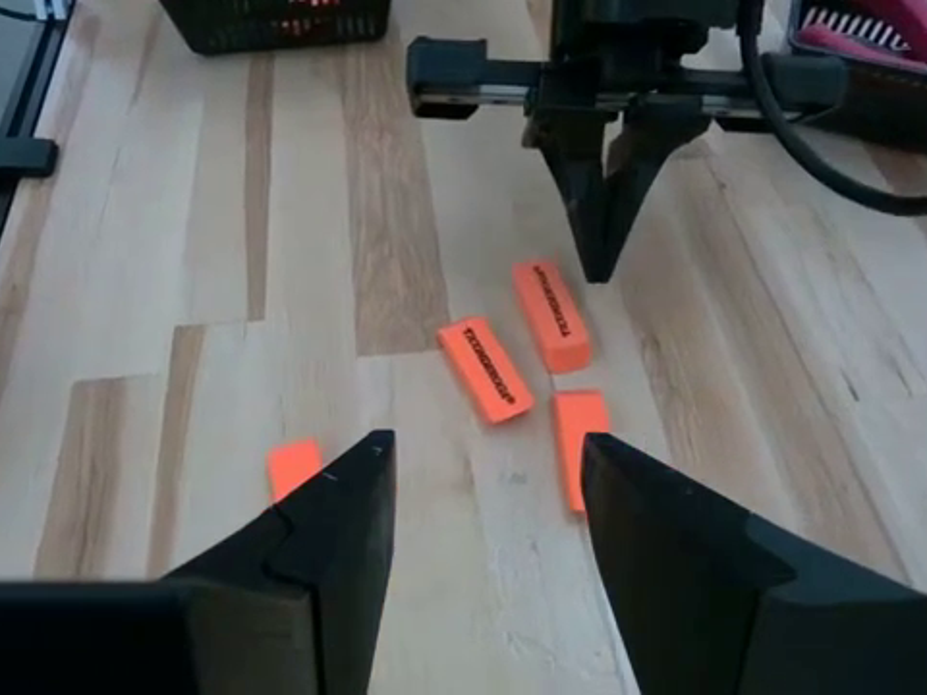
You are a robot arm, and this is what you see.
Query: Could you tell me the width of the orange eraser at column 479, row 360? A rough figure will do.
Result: approx. 2 cm
